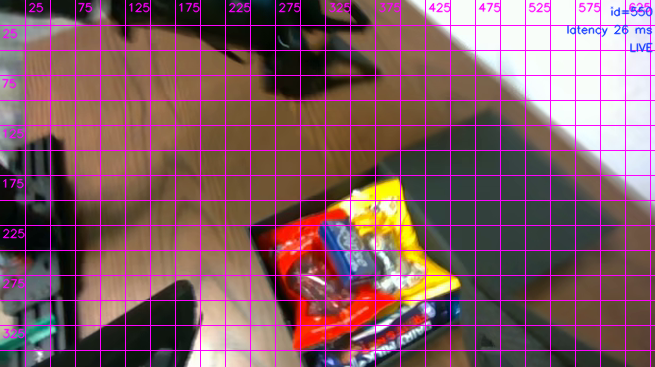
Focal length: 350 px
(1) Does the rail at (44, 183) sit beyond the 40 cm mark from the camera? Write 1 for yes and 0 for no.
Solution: 1
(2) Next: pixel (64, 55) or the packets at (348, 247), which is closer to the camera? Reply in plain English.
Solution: The packets at (348, 247).
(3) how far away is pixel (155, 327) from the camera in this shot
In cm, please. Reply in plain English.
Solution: Depth: 7.6 cm.
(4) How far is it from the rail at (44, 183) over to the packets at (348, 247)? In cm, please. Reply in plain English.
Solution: roughly 47.9 cm
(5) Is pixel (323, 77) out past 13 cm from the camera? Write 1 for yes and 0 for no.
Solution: 1
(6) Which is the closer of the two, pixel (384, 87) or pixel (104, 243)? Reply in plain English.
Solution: Should be pixel (104, 243).
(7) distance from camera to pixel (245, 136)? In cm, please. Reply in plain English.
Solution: I'd estimate 56.8 cm.
